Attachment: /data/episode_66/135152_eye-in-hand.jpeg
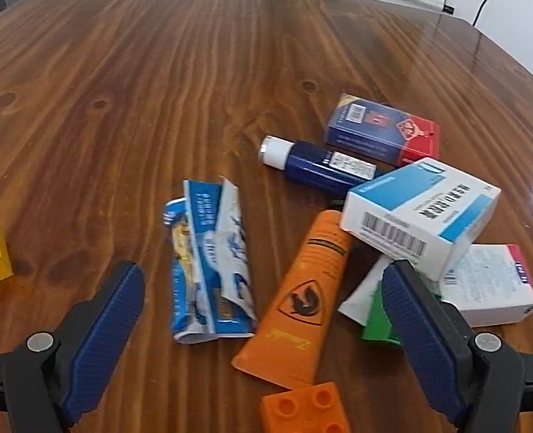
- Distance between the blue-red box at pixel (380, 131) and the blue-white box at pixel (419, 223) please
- 13.1 centimeters.
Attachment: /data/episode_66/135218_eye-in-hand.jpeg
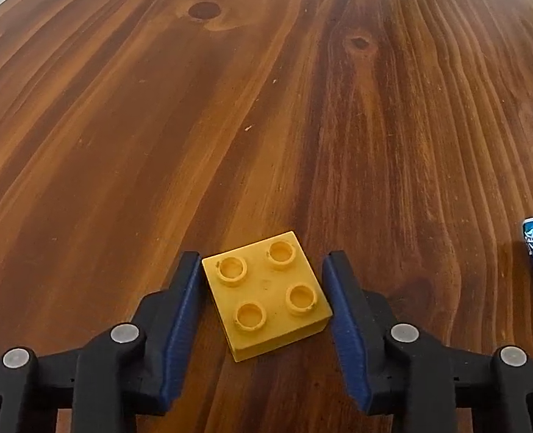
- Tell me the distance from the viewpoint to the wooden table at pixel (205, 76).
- 19.0 centimeters.
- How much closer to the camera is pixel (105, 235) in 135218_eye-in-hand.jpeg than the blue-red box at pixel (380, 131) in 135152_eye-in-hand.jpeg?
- 14.5 centimeters.
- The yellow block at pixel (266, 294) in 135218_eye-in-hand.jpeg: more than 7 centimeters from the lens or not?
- Yes.
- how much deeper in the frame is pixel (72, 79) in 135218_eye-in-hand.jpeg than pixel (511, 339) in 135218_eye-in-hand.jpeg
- 6.1 centimeters.
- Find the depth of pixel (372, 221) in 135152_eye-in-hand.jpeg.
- 18.8 centimeters.
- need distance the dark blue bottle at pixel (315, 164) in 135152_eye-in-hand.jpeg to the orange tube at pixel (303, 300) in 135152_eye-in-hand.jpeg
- 9.9 centimeters.
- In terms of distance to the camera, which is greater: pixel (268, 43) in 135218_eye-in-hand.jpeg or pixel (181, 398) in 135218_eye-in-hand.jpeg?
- Pixel (268, 43) in 135218_eye-in-hand.jpeg.
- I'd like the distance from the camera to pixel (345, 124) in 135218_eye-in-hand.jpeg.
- 17.6 centimeters.
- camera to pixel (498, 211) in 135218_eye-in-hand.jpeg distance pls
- 15.5 centimeters.
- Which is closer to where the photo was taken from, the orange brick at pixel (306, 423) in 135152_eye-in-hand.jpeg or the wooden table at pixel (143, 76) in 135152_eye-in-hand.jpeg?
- The orange brick.
